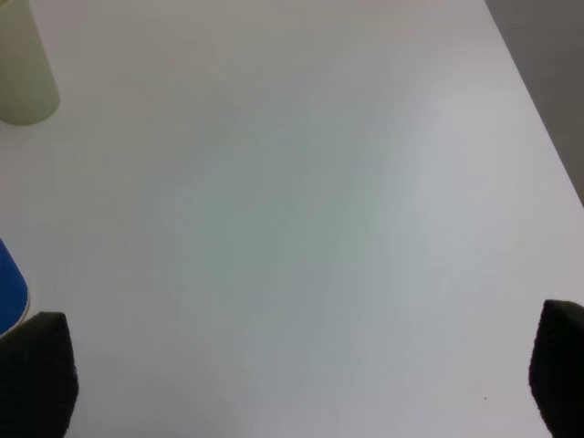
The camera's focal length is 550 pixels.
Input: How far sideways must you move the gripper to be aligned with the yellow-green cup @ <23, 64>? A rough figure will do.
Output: left 19cm
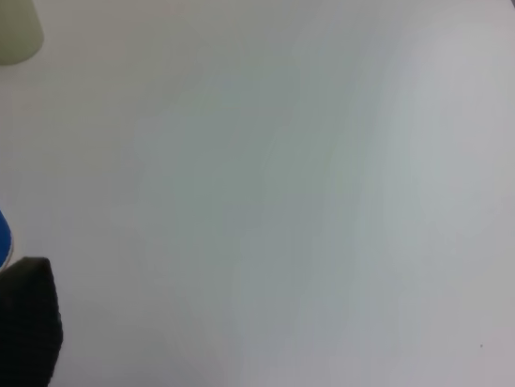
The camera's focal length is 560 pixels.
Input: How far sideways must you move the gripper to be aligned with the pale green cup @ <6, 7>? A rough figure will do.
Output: left 20cm
